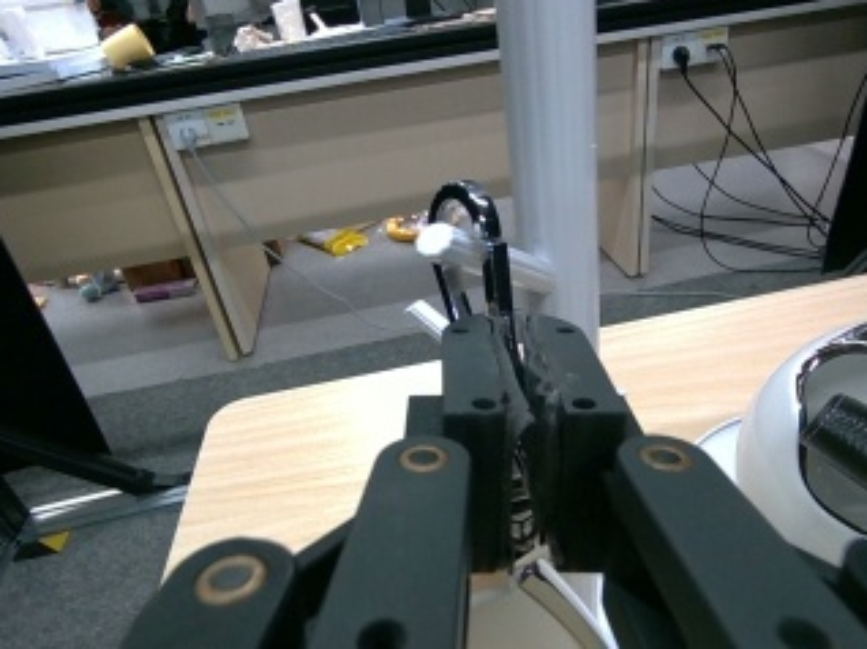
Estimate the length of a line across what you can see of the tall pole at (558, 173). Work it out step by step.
Real size ~ 1.9 cm
Edges: (510, 174), (594, 173)
Size in pixels = sqrt((594 - 510)**2 + (174 - 173)**2) = 84 px
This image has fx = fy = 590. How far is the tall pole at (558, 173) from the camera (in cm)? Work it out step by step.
Distance = focal length * real size / size in pixels = 590 * 1.9 / 84 = 13.3 cm
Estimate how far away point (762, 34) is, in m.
1.531
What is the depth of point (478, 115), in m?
1.508
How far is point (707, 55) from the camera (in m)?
1.518
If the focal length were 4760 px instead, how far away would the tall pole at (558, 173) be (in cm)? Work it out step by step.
Distance = focal length * real size / size in pixels = 4760 * 1.9 / 84 = 107.7 cm
